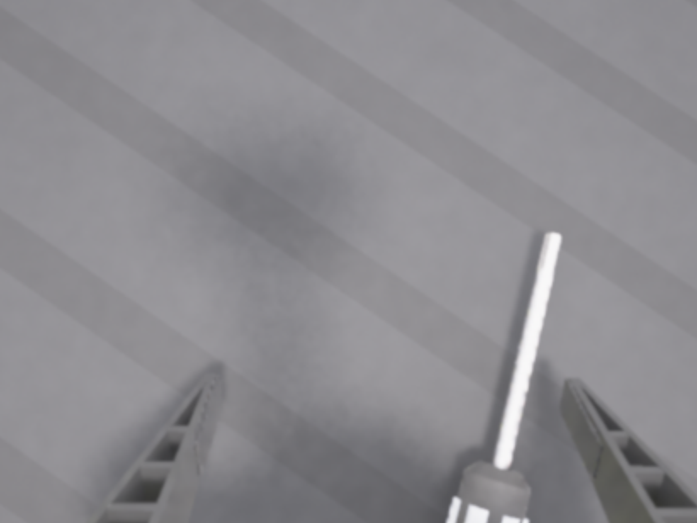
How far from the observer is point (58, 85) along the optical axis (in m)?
0.169

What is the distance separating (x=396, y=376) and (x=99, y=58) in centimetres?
11.8

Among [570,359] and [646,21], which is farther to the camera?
[646,21]

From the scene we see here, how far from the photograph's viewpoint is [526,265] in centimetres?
16.8

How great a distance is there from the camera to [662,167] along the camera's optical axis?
0.580ft

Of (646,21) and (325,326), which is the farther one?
(646,21)

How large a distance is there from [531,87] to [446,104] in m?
0.026

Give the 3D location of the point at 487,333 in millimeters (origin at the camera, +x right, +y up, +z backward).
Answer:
(37, -19, -163)

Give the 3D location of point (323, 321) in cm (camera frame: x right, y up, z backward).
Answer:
(-0.6, -1.6, -16.1)

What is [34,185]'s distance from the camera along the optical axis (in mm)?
163

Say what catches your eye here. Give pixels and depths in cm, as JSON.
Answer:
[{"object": "screwdriver", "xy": [495, 489], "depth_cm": 14.0}]

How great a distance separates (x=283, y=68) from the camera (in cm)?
17.4

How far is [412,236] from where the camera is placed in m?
0.167

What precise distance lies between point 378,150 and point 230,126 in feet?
0.135

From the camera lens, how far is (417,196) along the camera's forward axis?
17.0 centimetres

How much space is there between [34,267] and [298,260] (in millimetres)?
67

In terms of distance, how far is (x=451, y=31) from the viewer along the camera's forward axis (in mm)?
181
